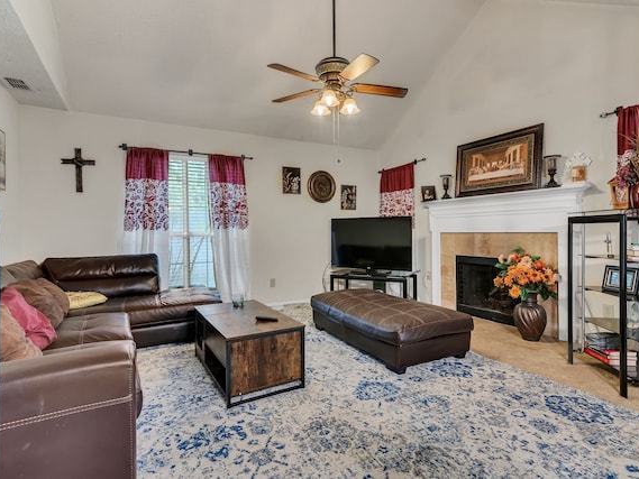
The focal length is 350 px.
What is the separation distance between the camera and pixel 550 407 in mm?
2132

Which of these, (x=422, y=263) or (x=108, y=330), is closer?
(x=108, y=330)

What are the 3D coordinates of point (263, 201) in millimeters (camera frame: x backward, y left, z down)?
(-5115, 807, -555)

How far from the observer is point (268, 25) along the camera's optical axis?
3.49 meters

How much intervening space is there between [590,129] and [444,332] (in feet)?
7.70

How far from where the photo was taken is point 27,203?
3.95 metres

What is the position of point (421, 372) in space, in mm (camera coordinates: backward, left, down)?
(-2687, -796, 1036)

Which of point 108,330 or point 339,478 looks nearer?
point 339,478

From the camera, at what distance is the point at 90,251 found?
13.9 ft

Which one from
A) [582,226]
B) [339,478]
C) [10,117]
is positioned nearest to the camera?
[339,478]

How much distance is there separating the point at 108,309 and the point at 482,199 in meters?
4.08

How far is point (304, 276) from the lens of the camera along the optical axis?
17.8 ft

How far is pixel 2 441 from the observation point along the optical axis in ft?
3.63

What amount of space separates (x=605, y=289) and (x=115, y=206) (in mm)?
5007

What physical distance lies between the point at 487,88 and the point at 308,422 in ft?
13.3

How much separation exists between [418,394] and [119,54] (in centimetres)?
406

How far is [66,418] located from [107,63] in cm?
360

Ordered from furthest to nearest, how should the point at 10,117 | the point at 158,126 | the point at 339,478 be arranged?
the point at 158,126 > the point at 10,117 > the point at 339,478

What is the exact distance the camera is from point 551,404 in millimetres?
2174

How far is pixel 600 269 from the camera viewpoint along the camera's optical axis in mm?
3133

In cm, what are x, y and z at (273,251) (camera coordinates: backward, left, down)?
(-519, 67, 18)

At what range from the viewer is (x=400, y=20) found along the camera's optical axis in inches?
149

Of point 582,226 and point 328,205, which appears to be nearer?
point 582,226
